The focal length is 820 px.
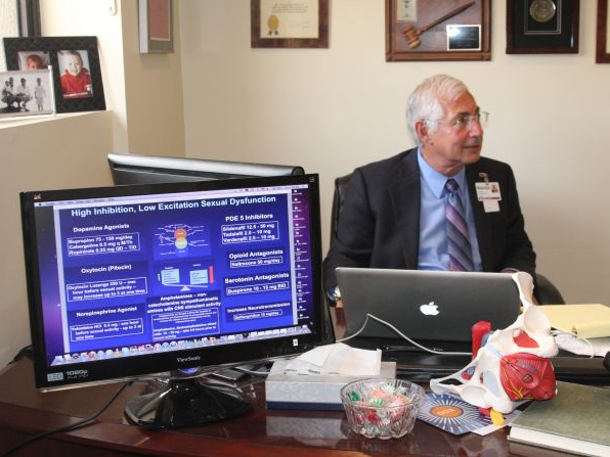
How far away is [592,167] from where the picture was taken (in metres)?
3.44

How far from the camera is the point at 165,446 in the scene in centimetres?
141

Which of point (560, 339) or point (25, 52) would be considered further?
point (25, 52)

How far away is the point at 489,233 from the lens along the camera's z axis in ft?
8.51

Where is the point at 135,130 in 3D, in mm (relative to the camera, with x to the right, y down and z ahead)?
(-609, -353, 2933)

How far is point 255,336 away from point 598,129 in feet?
7.71

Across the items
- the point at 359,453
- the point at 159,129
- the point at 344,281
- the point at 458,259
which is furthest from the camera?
the point at 159,129

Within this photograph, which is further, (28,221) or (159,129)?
(159,129)

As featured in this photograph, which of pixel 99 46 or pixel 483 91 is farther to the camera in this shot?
pixel 483 91

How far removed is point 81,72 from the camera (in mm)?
2734

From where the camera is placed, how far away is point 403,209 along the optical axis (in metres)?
2.55

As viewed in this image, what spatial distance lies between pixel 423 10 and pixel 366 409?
2.36 metres

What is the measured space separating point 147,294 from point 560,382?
2.67 feet

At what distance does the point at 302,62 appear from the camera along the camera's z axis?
11.5 ft

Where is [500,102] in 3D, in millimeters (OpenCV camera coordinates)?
(822, -528, 3418)

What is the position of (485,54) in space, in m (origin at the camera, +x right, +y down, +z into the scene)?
(0.75, -0.72, 3.37)

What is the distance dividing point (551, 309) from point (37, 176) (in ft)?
4.60

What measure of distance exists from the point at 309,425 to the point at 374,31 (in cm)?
231

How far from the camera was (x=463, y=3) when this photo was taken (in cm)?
335

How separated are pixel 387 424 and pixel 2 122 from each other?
57.0 inches

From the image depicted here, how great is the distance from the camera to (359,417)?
55.4 inches

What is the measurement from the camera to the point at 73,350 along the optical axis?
1473 millimetres

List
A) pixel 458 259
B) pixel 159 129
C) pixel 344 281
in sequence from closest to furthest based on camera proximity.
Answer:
pixel 344 281 < pixel 458 259 < pixel 159 129
